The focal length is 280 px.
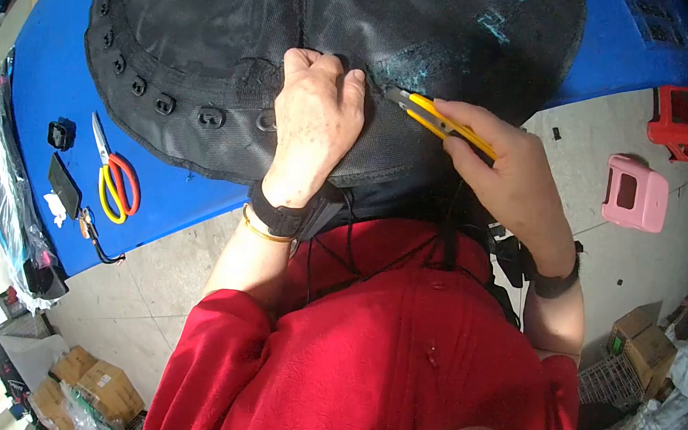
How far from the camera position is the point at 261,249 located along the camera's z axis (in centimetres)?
28.3

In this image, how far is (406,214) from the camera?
1.275 feet

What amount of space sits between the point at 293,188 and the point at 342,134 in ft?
0.213

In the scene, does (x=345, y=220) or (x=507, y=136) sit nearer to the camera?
(x=507, y=136)

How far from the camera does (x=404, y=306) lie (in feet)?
0.701

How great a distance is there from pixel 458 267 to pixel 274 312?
24.7 cm

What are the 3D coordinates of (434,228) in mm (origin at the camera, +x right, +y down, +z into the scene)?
(125, 18, 376)

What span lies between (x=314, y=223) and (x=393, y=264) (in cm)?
11.9

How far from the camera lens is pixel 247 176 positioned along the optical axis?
317 millimetres

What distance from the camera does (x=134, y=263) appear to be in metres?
1.304

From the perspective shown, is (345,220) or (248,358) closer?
(248,358)

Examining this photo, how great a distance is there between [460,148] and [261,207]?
193mm

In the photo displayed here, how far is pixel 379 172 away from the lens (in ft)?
1.005

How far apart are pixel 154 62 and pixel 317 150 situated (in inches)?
12.16

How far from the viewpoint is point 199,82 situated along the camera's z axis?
286 millimetres

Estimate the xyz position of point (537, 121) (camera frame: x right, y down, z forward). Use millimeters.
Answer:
(755, -361, 852)

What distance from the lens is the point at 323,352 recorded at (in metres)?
0.185

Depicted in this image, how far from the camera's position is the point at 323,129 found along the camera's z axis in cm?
23.2

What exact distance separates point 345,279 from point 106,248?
460 millimetres

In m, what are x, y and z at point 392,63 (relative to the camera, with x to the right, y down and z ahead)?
(0.056, -0.165, 0.274)
